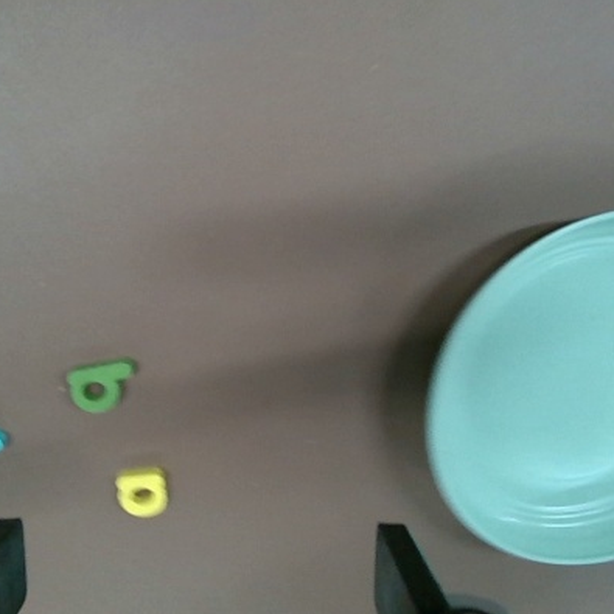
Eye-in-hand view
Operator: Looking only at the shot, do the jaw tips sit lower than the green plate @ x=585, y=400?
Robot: Yes.
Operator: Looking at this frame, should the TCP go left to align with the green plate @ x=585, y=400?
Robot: No.
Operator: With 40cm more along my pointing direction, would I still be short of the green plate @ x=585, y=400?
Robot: No.
